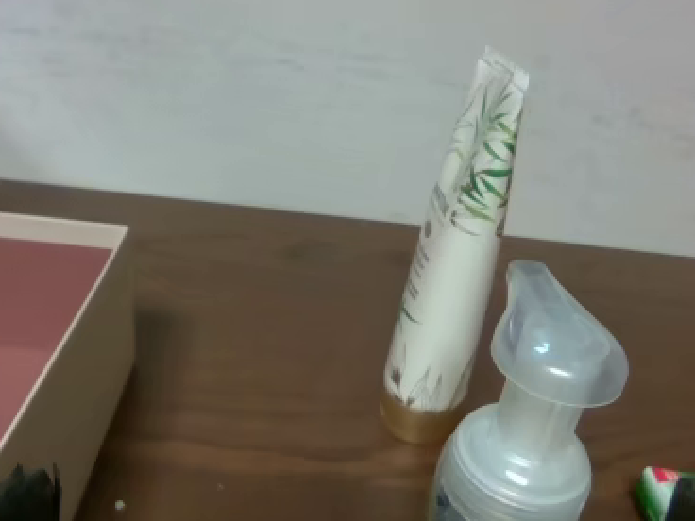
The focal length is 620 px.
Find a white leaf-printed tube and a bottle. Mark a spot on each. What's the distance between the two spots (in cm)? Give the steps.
White leaf-printed tube: at (429, 365), depth ≈ 32.6 cm
Bottle: at (512, 470), depth ≈ 16.6 cm
Difference in the image plane ≈ 1.2 cm
Depth difference = 32.6 - 16.6 = 16.0 cm
Straight-line distance = √(difference in the image plane² + depth difference²) = √(1.2² + 16.0²) = 16.0 cm
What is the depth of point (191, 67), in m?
0.537
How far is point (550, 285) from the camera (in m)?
0.181
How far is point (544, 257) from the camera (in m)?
0.608
